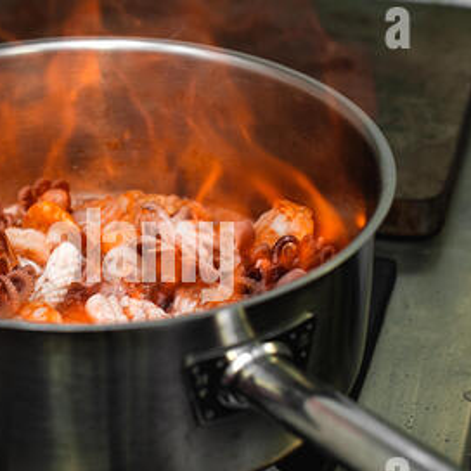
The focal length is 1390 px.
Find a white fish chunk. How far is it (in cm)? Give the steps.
Position in the image: (59, 274)
Endpoints: (44, 300), (75, 248)
Apparent size = sqrt((75 - 44)^2 + (300 - 248)^2) = 61 px
Physical size: about 2.9 cm
Depth = focal length * physical size / apparent size = 1390 * 2.9 / 61 = 66.1 cm
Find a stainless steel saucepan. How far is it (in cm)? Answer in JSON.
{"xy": [101, 371], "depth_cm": 50.4}
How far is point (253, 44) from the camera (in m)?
0.87
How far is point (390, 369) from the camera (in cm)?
66.2
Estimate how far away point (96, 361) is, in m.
0.50
